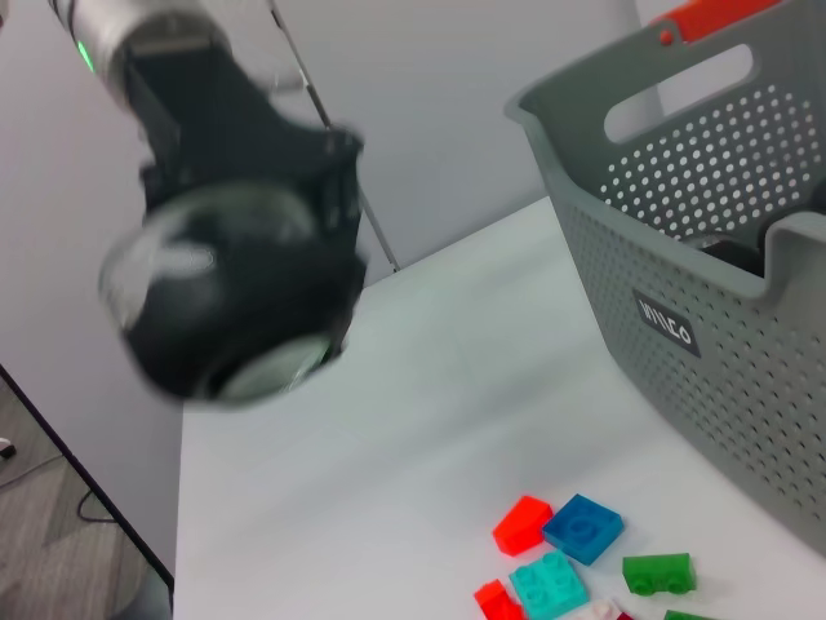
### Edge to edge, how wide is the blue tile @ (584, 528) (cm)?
3.3 centimetres

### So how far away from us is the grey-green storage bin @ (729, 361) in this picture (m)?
0.337 metres

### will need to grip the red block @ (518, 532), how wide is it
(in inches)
0.9 inches

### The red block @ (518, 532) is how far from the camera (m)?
0.433 metres

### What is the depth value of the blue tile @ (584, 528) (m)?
0.423 metres

